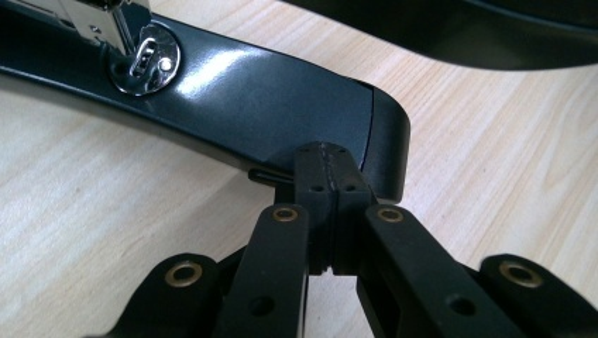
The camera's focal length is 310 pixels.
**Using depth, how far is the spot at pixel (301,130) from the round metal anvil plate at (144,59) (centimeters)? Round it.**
6 centimeters

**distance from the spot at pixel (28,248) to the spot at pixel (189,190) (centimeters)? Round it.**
5 centimeters

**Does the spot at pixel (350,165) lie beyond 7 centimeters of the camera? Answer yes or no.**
yes

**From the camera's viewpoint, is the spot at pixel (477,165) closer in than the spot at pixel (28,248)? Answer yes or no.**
no

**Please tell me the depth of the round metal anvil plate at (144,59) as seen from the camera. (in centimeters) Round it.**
11 centimeters

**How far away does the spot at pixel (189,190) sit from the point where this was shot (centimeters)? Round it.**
11 centimeters

